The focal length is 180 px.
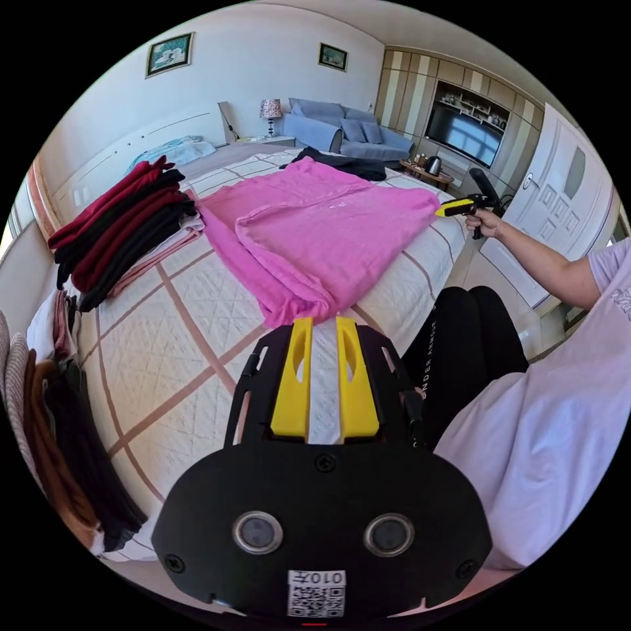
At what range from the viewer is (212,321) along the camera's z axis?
8.43 inches

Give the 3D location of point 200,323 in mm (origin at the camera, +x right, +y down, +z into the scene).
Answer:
(-151, 2, 211)

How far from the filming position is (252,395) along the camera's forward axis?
7.3cm

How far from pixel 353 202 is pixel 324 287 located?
29.9 cm

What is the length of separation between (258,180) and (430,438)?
762 mm

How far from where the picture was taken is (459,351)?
0.29 meters

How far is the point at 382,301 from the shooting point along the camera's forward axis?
260 millimetres

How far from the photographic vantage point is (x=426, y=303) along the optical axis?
315mm

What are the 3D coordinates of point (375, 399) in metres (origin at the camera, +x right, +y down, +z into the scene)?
(0.024, 0.032, 0.071)

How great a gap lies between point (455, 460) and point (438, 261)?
1.225 ft

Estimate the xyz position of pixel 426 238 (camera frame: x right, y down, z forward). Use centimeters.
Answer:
(25.3, -19.4, 35.8)

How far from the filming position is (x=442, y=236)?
0.38 meters

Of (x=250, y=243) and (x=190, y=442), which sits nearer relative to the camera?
(x=190, y=442)

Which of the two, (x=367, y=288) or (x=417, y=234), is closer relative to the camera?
(x=367, y=288)

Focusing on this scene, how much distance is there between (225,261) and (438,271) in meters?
0.41

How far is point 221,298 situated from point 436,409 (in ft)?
1.22

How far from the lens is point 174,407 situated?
15.9 centimetres

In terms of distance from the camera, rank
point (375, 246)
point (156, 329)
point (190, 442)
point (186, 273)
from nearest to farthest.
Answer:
1. point (190, 442)
2. point (156, 329)
3. point (186, 273)
4. point (375, 246)

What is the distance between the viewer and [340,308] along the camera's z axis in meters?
0.23

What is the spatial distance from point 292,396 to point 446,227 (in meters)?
0.58

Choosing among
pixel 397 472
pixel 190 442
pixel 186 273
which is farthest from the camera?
pixel 186 273

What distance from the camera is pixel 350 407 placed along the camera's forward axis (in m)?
0.07

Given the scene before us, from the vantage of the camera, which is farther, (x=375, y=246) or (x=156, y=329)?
(x=375, y=246)
